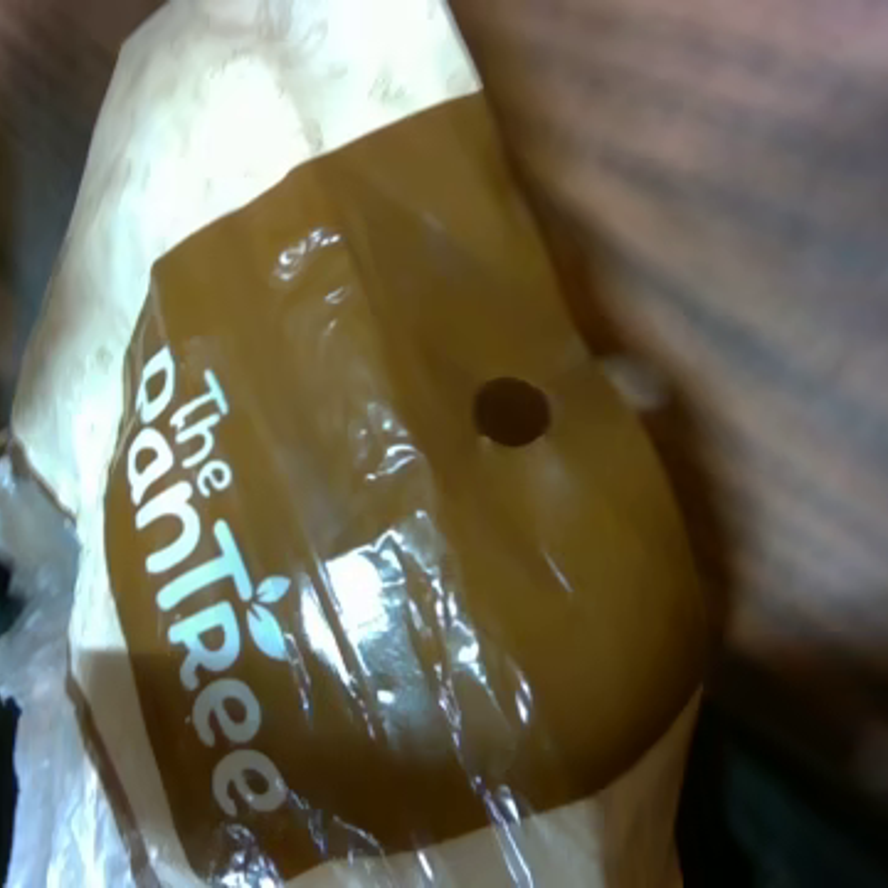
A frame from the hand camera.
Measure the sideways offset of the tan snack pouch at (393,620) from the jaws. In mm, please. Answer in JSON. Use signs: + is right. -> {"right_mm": 4}
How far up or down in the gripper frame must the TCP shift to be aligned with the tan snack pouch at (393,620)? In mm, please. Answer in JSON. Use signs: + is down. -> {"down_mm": -21}
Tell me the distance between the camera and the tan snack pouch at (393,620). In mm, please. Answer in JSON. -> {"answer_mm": 80}
